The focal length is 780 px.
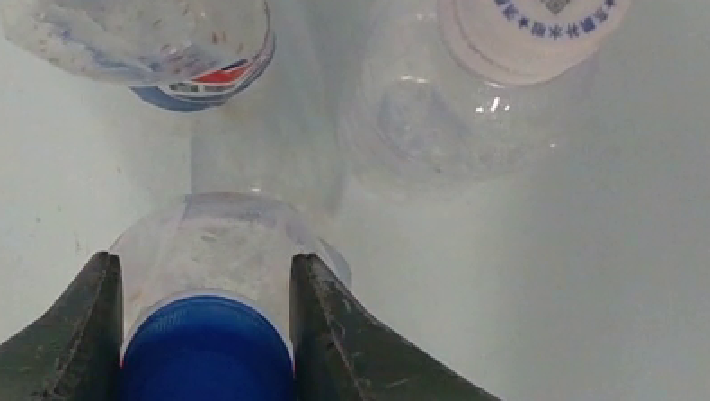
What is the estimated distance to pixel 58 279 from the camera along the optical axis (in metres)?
0.342

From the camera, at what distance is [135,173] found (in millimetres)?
346

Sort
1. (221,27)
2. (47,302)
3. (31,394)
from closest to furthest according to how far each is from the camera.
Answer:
1. (31,394)
2. (221,27)
3. (47,302)

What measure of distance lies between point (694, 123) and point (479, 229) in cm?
10.6

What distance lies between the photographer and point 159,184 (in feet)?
1.140

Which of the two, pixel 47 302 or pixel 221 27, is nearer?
pixel 221 27

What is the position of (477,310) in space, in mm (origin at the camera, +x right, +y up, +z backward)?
(52, -48, -360)

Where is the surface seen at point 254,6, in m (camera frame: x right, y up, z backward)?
(-0.027, 0.052, -0.205)

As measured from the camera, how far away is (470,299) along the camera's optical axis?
0.360m

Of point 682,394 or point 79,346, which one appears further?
point 682,394

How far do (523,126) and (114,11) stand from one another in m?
0.101

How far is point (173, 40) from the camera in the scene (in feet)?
0.564

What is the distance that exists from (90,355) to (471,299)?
0.913 ft

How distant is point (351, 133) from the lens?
351 mm

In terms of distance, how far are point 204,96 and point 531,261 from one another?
0.178m

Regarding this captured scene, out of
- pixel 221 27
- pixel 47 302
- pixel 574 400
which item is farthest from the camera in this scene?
pixel 574 400

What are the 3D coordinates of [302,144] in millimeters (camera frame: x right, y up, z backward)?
(-25, 25, -354)

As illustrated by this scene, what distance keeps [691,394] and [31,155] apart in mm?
313

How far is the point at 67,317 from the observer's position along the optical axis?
0.343 feet

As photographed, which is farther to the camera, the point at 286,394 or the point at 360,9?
the point at 360,9

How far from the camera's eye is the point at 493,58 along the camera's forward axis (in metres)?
0.157

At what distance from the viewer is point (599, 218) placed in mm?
367

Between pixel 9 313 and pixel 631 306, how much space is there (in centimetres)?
27.9
